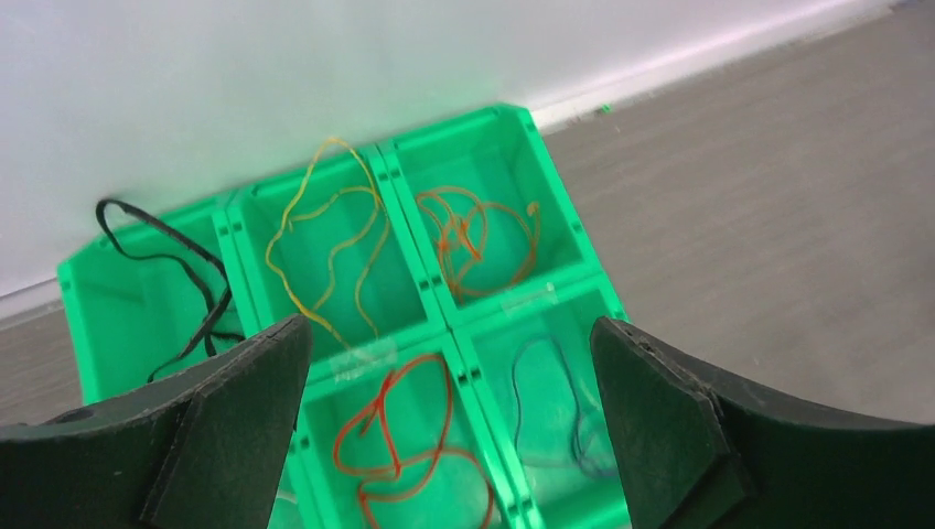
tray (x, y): (425,281)
